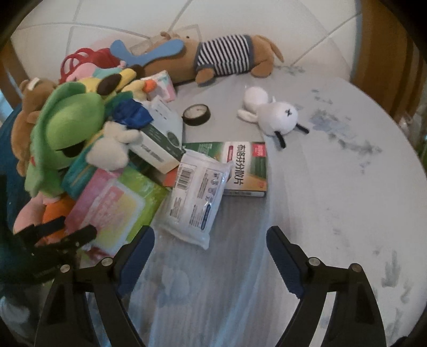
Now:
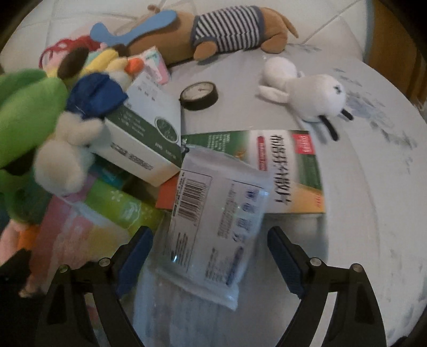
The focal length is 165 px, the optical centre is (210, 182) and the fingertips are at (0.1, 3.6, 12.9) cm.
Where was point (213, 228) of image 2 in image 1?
[195, 193]
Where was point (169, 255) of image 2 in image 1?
[169, 212]
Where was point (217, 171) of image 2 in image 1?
[200, 163]
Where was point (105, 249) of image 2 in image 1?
[129, 209]
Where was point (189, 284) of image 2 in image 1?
[179, 233]
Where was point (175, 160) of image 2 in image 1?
[177, 157]
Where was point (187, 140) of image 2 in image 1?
[185, 146]
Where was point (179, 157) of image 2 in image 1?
[179, 156]
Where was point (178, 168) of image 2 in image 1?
[179, 162]
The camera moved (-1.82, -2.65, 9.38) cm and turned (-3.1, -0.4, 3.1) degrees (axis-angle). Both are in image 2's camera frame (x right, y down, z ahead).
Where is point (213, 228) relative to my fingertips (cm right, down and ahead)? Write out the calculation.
In image 1: (195, 193)
Lens distortion: small
Corrected for the turn = (195, 193) rotated by (3.1, 0.4, -3.1) degrees = (197, 185)
Disparity in y = 185 - 228 = -43 px
Pixels from centre = 185 - 182 = 3 px
Depth = (focal length * move down - pixels from centre * move ahead) / disparity = (165 * (-2.65) - 3 * 9.38) / (-43) = (-437.25 - 28.14) / (-43) = -465.39 / (-43) = 10.8 cm
Right of the camera = (x - centre x) * depth / focal length = (213 - 210) * 10.8 / 165 = 0.2 cm
Down from the camera = (y - centre y) * depth / focal length = (228 - 182) * 10.8 / 165 = 3.0 cm
From the fingertips = (right, down, depth) - fingertips = (0.2, 3.0, 10.8) - (0.1, 3.6, 12.9) = (0.1, -0.6, -2.1) cm
Would the fingertips close on that exact spot? maybe
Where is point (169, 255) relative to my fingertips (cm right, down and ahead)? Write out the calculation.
In image 1: (169, 212)
Lens distortion: too large to triangulate
Depth by eye ~ 12.1 cm
Right of the camera ~ -3.4 cm
Down from the camera ~ 6.0 cm
From the fingertips = (right, down, depth) - fingertips = (-3.4, 6.0, 12.1) - (0.1, 3.6, 12.9) = (-3.5, 2.4, -0.8) cm
Would the fingertips close on that exact spot? no
